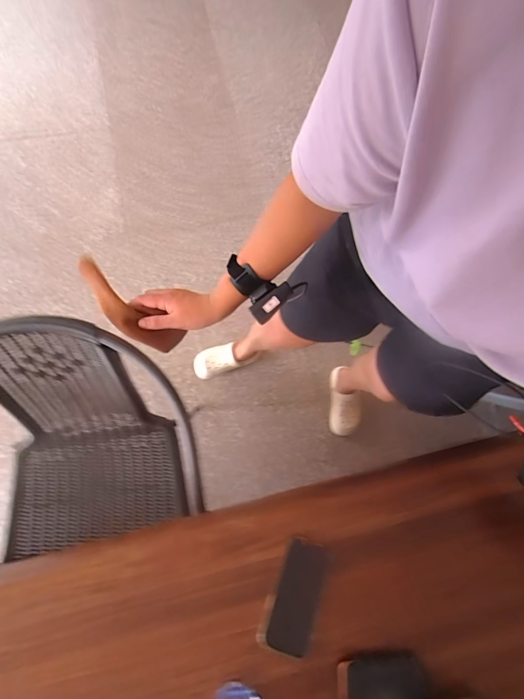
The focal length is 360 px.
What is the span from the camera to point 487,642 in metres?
0.555

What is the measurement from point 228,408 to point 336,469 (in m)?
0.459

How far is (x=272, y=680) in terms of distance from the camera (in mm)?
515

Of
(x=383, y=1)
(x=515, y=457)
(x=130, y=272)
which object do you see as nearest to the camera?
(x=383, y=1)

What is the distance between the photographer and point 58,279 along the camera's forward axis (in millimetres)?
1416

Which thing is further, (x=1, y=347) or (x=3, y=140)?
(x=3, y=140)

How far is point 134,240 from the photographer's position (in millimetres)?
1485

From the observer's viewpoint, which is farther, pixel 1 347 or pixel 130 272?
pixel 130 272

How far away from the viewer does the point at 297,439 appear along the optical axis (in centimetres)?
131.9

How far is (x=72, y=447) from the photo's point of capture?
0.875 metres

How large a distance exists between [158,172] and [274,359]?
101.3 centimetres

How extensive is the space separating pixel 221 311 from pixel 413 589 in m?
0.538

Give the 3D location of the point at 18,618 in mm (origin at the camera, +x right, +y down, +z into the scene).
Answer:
(-349, 385, 510)

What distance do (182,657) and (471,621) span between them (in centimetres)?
45.1

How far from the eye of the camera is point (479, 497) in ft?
2.007

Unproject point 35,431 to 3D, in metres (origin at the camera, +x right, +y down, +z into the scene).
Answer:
(-0.527, 0.191, 0.826)

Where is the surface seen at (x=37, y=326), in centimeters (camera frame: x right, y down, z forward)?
(-39.7, -4.1, 62.7)

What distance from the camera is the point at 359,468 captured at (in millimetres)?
1315

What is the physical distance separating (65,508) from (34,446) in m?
0.167

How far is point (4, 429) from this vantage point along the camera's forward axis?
1.257 m

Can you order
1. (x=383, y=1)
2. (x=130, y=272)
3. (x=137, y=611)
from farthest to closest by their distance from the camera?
(x=130, y=272), (x=137, y=611), (x=383, y=1)

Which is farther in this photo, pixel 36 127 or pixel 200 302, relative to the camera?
pixel 36 127

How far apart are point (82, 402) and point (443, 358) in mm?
737
